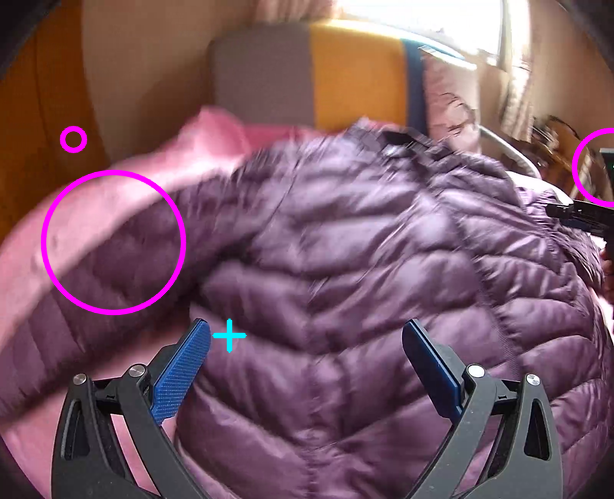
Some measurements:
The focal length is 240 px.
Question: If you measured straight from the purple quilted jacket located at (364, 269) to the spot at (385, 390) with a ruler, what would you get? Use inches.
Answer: 3.3

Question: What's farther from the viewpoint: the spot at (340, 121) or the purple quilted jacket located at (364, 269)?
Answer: spot at (340, 121)

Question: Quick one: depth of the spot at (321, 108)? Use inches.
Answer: 30.7

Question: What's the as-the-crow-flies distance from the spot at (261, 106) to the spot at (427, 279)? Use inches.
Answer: 34.5

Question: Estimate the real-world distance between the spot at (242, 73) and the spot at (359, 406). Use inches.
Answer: 39.2

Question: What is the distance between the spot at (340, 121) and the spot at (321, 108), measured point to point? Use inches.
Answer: 3.5

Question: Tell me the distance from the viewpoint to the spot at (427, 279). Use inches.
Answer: 5.9

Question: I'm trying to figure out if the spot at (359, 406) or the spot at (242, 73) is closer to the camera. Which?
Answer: spot at (359, 406)

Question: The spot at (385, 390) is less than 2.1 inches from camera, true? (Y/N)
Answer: N

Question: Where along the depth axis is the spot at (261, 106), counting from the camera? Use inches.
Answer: 29.7

